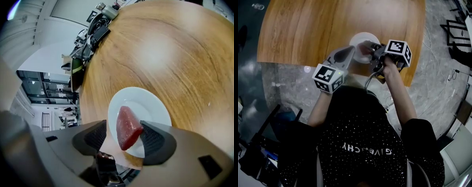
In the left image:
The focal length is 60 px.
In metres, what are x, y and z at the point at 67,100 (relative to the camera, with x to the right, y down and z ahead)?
(-3.121, 0.419, 3.259)

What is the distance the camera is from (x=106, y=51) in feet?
0.773

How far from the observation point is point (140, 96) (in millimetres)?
103

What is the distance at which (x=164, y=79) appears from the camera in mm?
80

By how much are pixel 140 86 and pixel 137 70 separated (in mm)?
35

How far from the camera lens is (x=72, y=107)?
11.976 ft

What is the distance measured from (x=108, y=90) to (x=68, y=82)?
4076 millimetres

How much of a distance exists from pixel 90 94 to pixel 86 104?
132 millimetres

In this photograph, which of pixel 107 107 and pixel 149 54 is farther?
pixel 107 107

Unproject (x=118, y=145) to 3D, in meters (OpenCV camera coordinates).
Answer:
(0.000, 0.158, 0.151)

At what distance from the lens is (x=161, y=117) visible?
0.072 meters

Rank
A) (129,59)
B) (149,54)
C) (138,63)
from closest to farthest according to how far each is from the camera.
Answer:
(149,54)
(138,63)
(129,59)

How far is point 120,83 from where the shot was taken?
160mm

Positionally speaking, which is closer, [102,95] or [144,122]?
[144,122]

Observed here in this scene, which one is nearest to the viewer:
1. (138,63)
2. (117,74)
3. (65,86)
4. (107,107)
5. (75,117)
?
(138,63)

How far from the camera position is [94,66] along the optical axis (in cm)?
33.2

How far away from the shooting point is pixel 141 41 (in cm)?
11.0

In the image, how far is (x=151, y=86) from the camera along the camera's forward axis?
96 mm

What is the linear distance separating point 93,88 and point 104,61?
6.16 inches

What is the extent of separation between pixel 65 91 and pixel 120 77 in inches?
164.43

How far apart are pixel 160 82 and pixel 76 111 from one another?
16.422 feet

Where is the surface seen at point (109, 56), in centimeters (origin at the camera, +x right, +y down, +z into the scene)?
(-3.3, -15.0, 21.6)

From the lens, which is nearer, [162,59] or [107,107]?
[162,59]
